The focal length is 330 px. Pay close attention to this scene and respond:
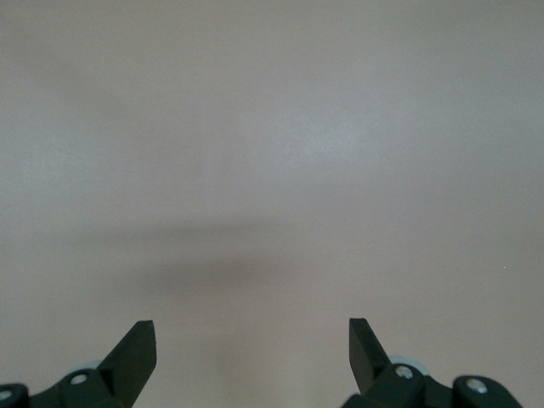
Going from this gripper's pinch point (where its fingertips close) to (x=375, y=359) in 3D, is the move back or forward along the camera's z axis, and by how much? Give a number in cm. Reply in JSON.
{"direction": "back", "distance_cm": 4.9}

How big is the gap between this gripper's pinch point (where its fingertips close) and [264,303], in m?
0.506

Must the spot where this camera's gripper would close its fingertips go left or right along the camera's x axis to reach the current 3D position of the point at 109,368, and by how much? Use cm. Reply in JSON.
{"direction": "left", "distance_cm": 4.7}

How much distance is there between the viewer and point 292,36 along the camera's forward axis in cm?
59.4

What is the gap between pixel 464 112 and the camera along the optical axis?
60.1 centimetres

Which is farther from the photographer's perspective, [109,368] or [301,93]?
[301,93]

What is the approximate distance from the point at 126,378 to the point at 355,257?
55.9 centimetres

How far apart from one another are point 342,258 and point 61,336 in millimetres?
595

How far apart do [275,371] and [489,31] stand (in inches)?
29.91

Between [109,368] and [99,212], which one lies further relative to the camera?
[99,212]

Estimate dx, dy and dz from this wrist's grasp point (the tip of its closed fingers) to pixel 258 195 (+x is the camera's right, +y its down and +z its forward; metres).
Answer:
(-0.018, -0.078, 0.464)

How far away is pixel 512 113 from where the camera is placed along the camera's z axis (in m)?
0.599

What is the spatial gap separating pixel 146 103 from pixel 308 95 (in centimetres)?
30.2

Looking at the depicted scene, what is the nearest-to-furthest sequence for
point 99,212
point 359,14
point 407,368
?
point 407,368, point 359,14, point 99,212

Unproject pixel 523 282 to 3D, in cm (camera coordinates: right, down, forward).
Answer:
(48.5, 15.1, 63.4)

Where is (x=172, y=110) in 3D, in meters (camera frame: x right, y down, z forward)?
(-0.191, -0.178, 0.614)

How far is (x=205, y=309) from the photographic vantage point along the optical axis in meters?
0.656

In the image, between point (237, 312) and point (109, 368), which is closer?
point (109, 368)

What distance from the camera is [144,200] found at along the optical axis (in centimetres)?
63.4

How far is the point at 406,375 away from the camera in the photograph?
102 mm

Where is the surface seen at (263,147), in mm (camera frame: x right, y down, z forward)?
(-21, -108, 618)

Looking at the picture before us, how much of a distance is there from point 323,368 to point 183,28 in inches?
27.94

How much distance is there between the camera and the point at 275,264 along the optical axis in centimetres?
64.2

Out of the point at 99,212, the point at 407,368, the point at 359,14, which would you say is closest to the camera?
the point at 407,368

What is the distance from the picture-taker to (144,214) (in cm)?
63.7

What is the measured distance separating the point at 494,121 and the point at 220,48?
20.54 inches

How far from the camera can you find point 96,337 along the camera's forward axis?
66.9 cm
